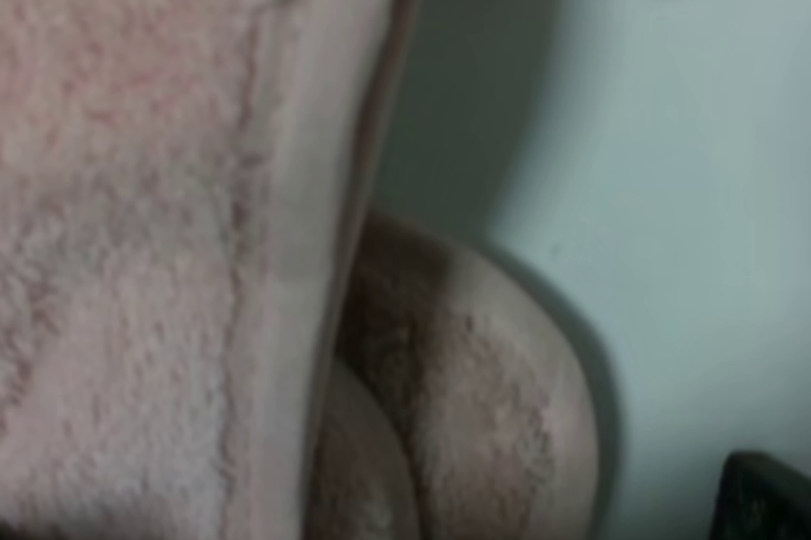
**Am I to the right of the towel at pixel [104, 130], meaning I should slide left? Yes or no?**
Yes

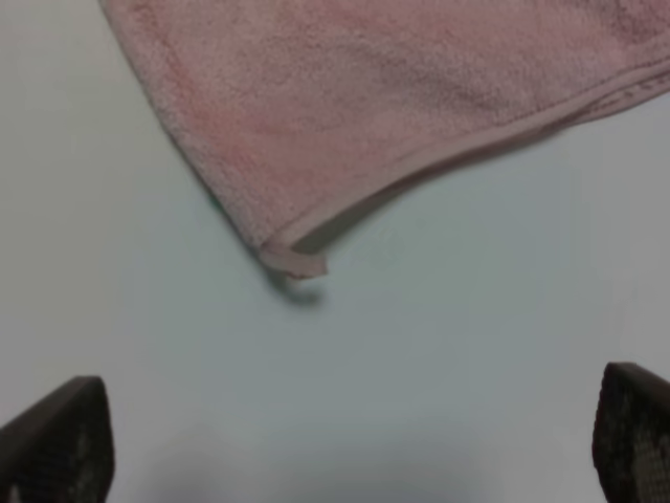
**Am I to the right of the pink fluffy terry towel at pixel [304, 105], meaning I should slide left? Yes or no?**
Yes

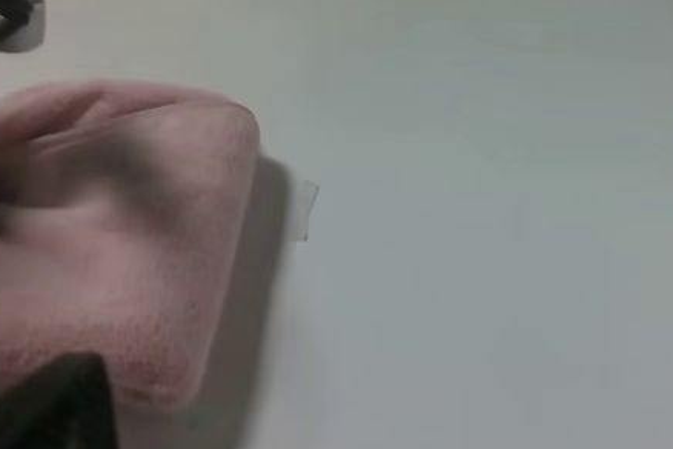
**Am I to the right of the pink fluffy terry towel at pixel [97, 245], meaning I should slide left? Yes or no?**
Yes

